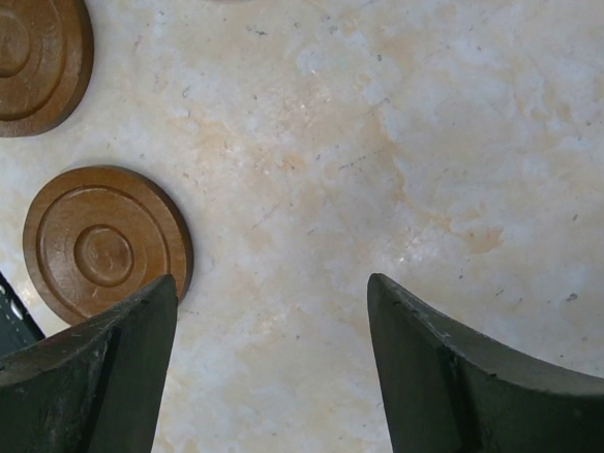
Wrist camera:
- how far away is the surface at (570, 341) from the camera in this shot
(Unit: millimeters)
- 253 mm
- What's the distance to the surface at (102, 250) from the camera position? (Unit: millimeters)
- 271 mm
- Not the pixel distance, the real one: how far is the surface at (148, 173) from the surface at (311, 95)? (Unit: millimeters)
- 106 mm
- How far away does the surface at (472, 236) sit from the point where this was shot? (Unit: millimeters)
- 247 mm
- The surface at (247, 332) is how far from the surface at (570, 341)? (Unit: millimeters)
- 184 mm
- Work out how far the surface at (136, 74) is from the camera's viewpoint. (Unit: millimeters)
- 251 mm
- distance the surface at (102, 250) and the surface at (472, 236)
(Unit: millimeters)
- 217 mm
